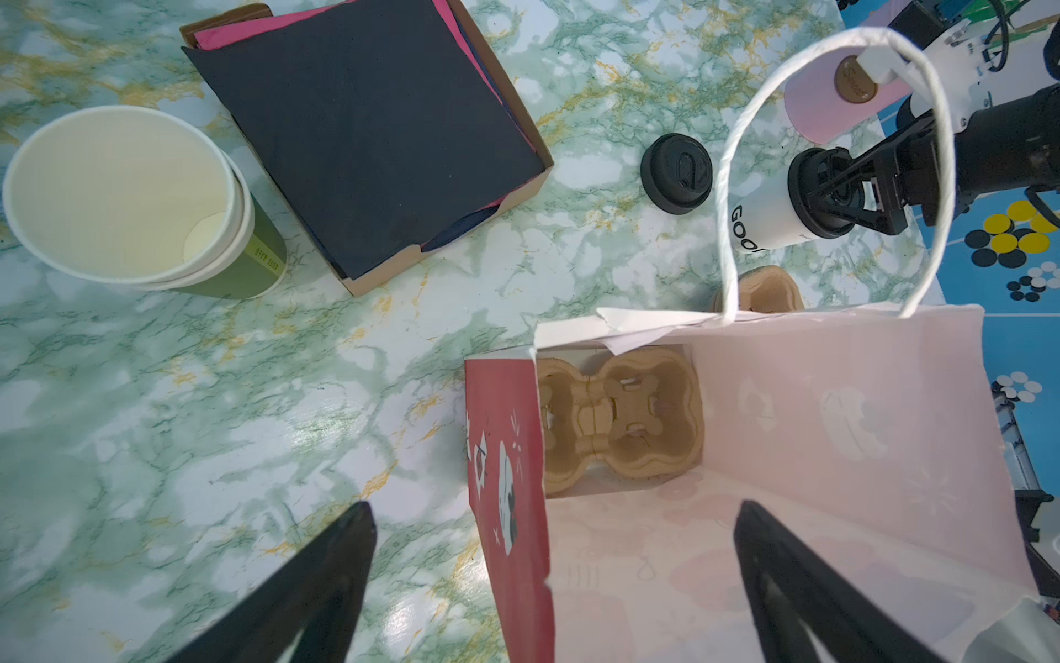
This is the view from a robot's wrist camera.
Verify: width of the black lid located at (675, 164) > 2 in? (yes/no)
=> Yes.
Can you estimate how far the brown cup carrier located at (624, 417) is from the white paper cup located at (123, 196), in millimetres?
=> ~391 mm.
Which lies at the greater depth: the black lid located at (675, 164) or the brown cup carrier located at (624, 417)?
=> The black lid.
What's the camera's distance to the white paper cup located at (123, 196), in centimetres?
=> ~20.6 cm.
